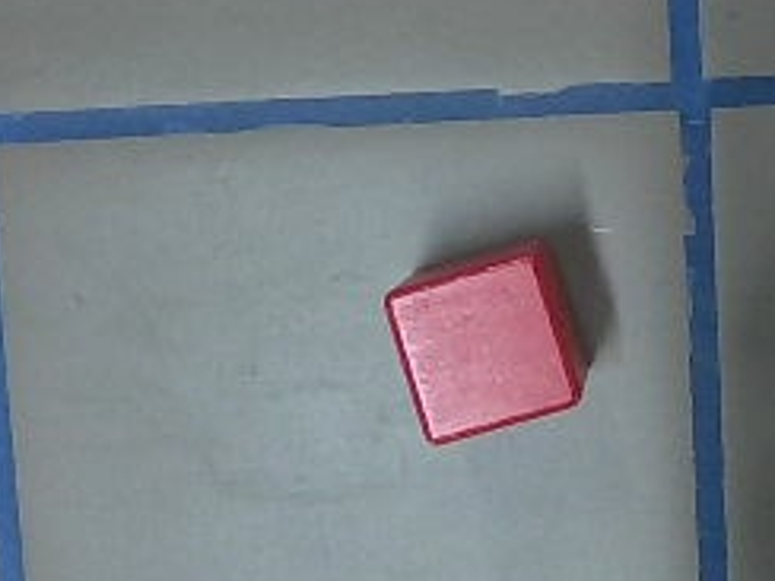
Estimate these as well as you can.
Jaw opening for the red block (m)? Answer: 0.051
Let me know the depth of the red block. I need it in m. Answer: 0.440
